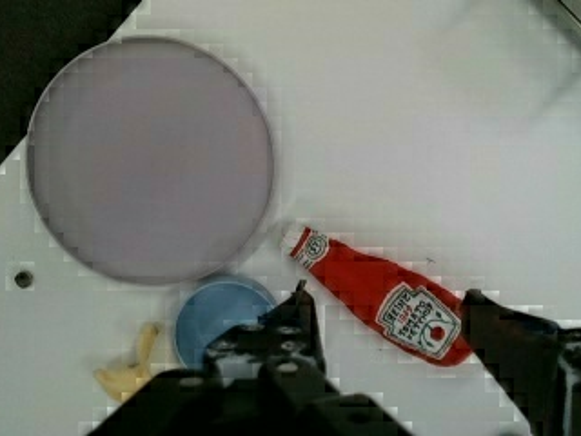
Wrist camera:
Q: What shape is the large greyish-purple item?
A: Round, like a circle
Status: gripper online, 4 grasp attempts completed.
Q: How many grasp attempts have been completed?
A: 4 attempts
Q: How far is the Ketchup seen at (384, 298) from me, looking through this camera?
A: 21.6 inches
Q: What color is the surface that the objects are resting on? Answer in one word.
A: White
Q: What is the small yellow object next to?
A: It is next to the blue round item.
